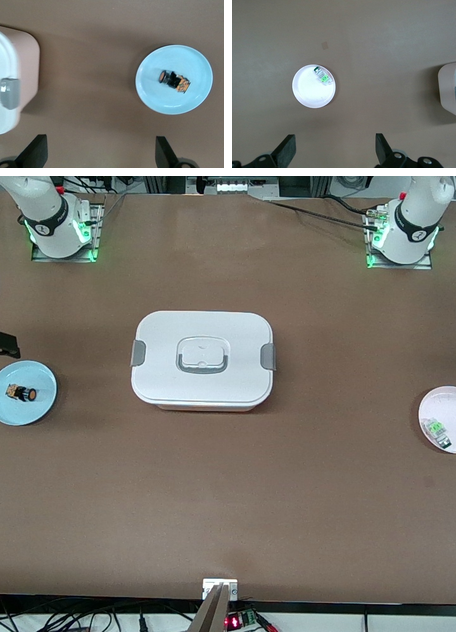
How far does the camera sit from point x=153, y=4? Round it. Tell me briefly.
16 inches, roughly.
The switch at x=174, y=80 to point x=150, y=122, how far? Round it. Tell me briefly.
Looks like 6 inches.
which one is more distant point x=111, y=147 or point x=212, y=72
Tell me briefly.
The more distant is point x=111, y=147.
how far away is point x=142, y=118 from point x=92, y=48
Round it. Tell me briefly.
Estimated: 9 inches.
